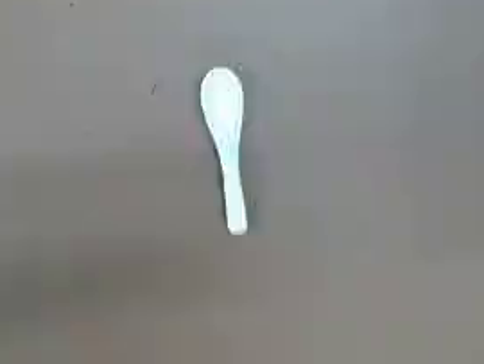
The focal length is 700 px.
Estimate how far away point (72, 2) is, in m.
0.596
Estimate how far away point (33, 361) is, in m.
0.641
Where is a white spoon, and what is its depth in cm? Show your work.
Pixel: (223, 95)
Edge pixels: (221, 67), (225, 223)
Apparent size = √((225 - 221)² + (223 - 67)²) = 156 px
Real size ≈ 13.9 cm
Distance = focal length × real size / apparent size = 700 × 13.9 / 156 = 62.4 cm
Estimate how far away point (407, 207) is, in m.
0.621
